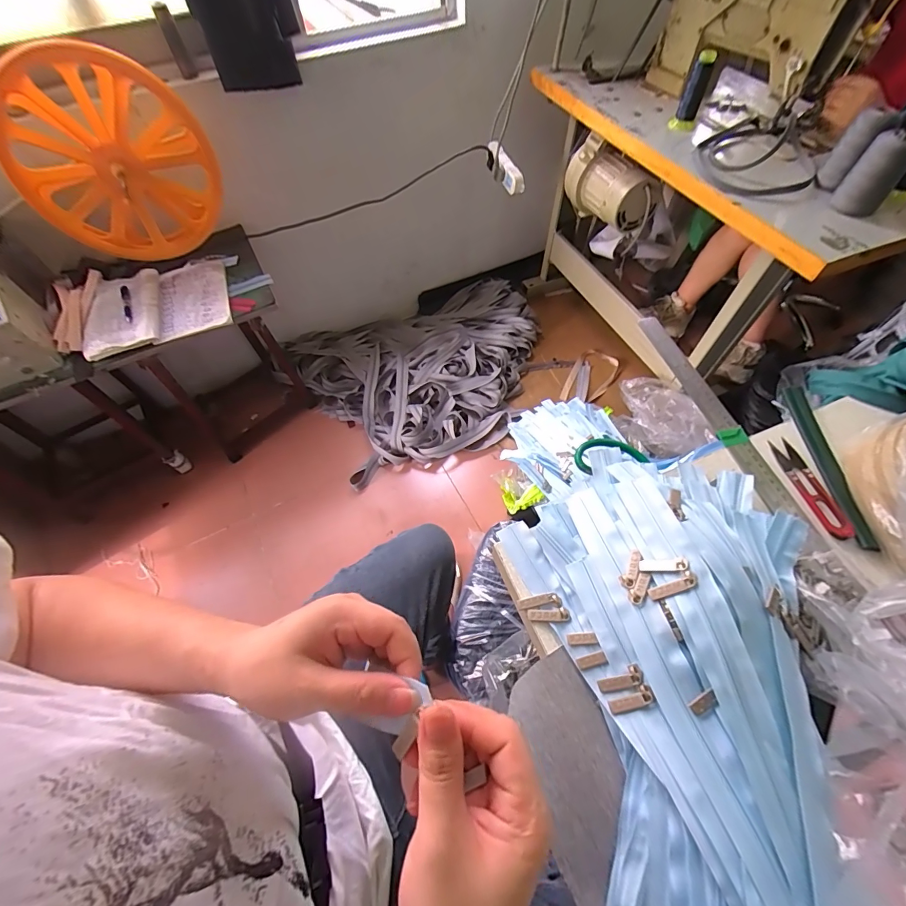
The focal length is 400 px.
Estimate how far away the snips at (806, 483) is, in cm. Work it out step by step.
Opposite edges: (769, 441), (840, 540)
Actual span ≈ 13.2 cm
Span in pixels = √((840 - 769)² + (540 - 441)²) = 122 px
Depth = focal length × actual span / span in pixels = 400 × 13.2 / 122 = 43.3 cm
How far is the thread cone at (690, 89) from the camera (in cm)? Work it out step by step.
Opposite edges: (711, 48), (678, 129)
Actual span ≈ 19.1 cm
Span in pixels = √((711 - 678)² + (129 - 48)²) = 87 px
Depth = focal length × actual span / span in pixels = 400 × 19.1 / 87 = 87.8 cm
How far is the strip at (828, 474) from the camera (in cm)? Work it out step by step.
Opposite edges: (786, 383), (867, 550)
Actual span ≈ 20.7 cm
Span in pixels = √((867 - 786)² + (550 - 383)²) = 186 px
Depth = focal length × actual span / span in pixels = 400 × 20.7 / 186 = 44.5 cm
